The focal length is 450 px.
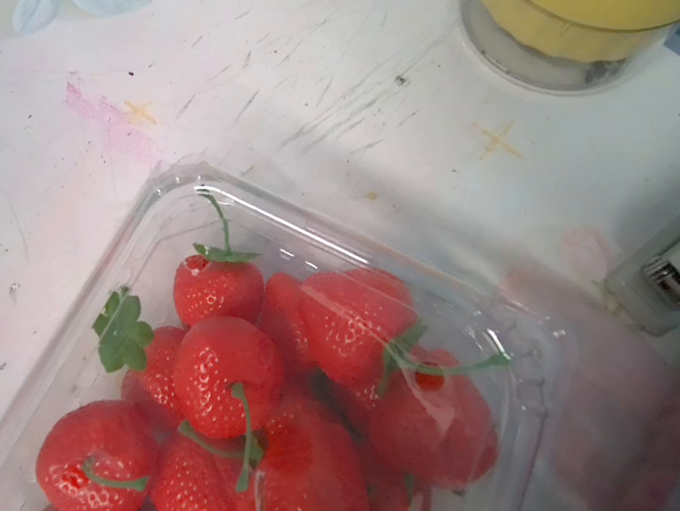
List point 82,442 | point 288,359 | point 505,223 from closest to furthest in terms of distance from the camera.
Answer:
point 82,442
point 288,359
point 505,223

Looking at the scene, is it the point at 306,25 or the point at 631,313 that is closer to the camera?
the point at 631,313

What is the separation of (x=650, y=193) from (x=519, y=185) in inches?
2.58

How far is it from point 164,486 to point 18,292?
5.11 inches

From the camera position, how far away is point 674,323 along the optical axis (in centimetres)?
23.7

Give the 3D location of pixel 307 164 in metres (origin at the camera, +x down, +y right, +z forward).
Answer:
(-0.046, -0.020, 0.252)

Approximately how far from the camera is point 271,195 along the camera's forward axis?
24.2 cm

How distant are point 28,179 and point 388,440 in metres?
0.22

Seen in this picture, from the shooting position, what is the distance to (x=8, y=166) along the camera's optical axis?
224 millimetres

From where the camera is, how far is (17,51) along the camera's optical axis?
25.2 centimetres

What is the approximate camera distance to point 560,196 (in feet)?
0.87

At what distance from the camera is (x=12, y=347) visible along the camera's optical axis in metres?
0.19

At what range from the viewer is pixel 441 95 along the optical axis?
0.917 ft

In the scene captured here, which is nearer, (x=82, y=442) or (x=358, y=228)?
(x=82, y=442)

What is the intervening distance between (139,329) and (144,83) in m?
0.16

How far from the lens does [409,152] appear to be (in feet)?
0.86

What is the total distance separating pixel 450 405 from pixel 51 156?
23.1cm

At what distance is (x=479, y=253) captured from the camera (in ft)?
0.81

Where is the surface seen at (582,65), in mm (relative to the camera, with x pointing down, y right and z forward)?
(-88, 117, 263)

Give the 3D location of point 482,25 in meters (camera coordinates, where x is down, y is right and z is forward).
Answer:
(-0.116, 0.074, 0.274)

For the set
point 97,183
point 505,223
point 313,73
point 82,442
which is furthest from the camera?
point 313,73

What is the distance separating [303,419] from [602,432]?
0.475 feet

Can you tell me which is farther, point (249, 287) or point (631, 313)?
point (631, 313)
